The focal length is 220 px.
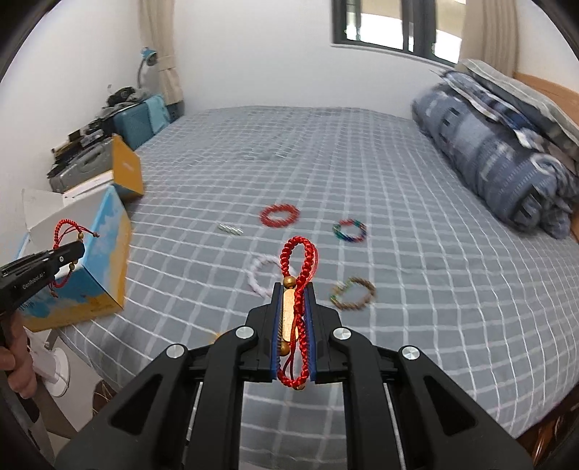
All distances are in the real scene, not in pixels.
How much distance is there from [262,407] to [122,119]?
52.83 inches

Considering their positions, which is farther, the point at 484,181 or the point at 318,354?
the point at 484,181

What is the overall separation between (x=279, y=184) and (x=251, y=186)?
7.2 cm

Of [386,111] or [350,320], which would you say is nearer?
[350,320]

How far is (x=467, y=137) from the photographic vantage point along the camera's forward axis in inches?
20.71

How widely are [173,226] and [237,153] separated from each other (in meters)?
0.425

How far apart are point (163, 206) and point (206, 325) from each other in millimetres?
357

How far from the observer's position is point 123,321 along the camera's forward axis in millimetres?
257

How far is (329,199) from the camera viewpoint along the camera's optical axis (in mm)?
502

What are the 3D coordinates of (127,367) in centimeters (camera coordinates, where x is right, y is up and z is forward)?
(-23.7, -18.5, 20.3)

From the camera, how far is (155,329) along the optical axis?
0.256 metres

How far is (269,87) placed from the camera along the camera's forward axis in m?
1.051

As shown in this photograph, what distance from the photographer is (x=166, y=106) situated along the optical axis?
3.465ft

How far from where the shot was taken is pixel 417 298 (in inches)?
11.61

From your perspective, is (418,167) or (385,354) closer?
(385,354)

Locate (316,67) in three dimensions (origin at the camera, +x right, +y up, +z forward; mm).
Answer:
(110, 896, 933)

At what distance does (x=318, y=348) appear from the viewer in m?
0.068
